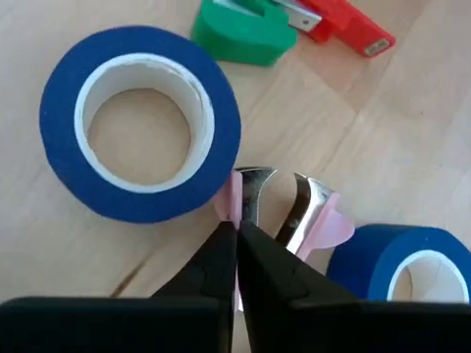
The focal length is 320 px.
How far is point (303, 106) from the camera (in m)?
0.145
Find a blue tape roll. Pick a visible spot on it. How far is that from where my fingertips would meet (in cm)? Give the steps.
Where the fingertips would meet: pixel (233, 235), depth: about 11.0 cm
Blue tape roll: pixel (147, 57), depth: about 10.3 cm
Forward = object depth - fingertip depth = 10.3 - 11.0 = -0.7 cm
Right of the fingertips: about -2.8 cm
Down from the fingertips: about -5.9 cm
Distance = sqrt(forward^2 + right^2 + down^2) = sqrt((-0.7)^2 + (-2.8)^2 + (-5.9)^2) = 6.6 cm
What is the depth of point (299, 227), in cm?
13.0
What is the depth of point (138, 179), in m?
0.122
